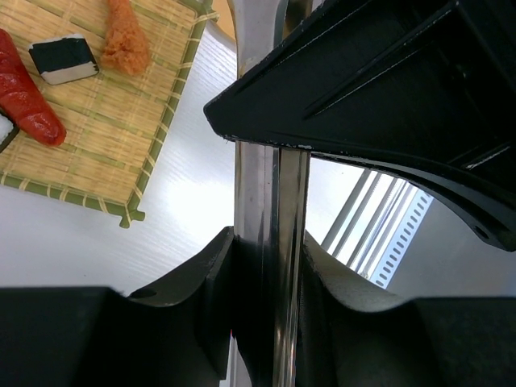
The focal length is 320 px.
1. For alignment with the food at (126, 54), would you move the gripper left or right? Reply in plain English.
Pretty sure it's left.
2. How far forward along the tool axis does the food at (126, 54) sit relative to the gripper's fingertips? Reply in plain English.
16.5 centimeters more.
